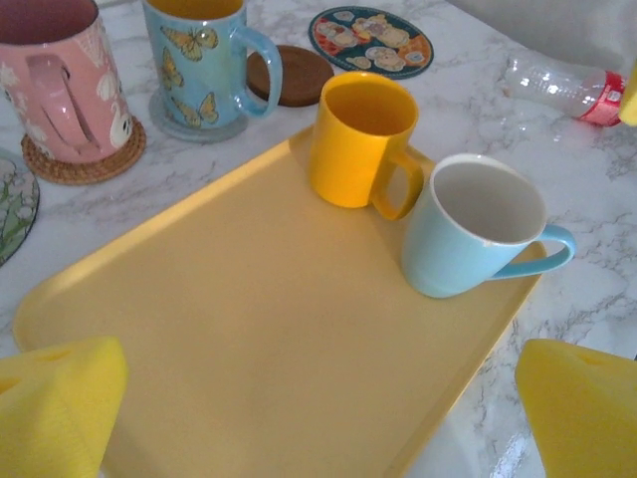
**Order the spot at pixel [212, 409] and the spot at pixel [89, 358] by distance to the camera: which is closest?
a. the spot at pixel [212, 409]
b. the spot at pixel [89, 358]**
b.

